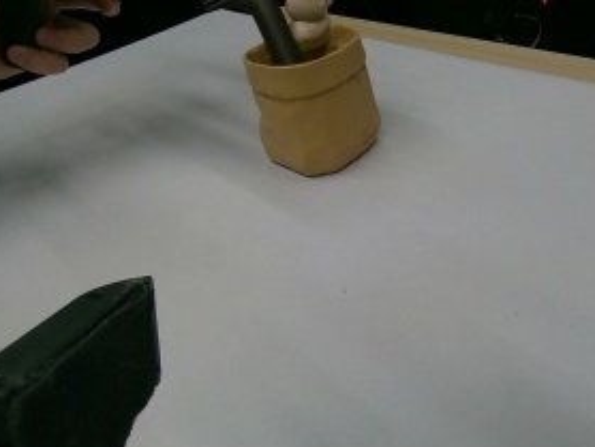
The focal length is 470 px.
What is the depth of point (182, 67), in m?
0.51
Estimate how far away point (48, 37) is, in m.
0.33
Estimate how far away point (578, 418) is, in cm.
17.4
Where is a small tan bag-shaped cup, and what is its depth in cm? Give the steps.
Position in the image: (313, 97)
Opposite edges: (305, 62), (331, 172)
Apparent size = √((331 - 305)² + (172 - 62)²) = 113 px
Real size ≈ 7.4 cm
Depth = focal length · real size / apparent size = 470 · 7.4 / 113 = 30.8 cm
